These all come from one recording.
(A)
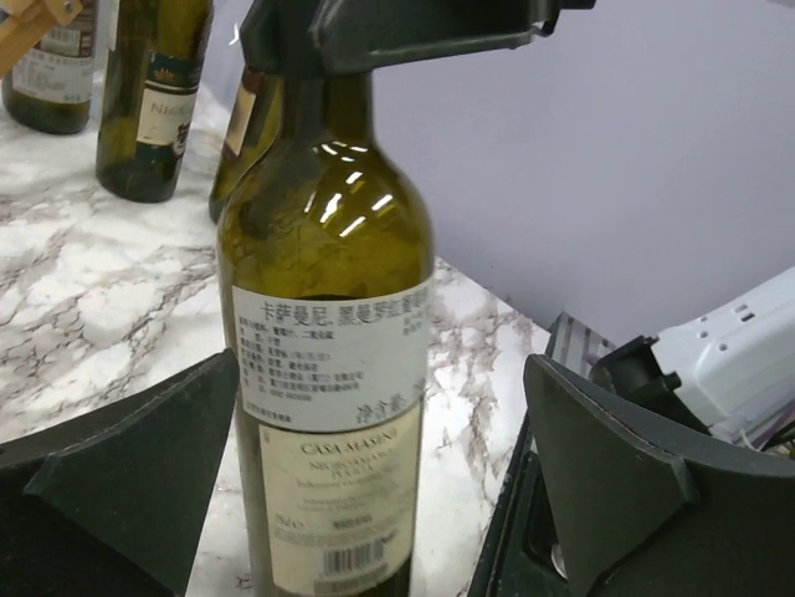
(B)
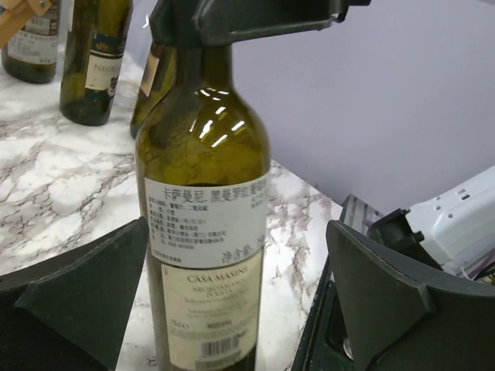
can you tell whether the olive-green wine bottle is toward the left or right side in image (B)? left
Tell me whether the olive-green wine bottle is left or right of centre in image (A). left
